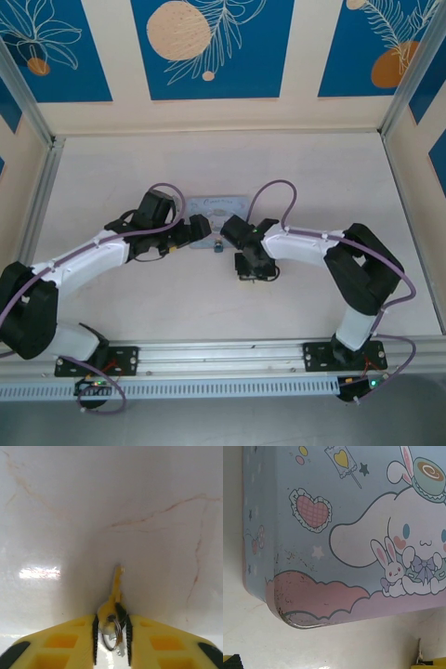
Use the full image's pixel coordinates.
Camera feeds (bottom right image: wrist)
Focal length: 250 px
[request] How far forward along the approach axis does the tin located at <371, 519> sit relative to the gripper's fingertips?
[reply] 0.052 m.
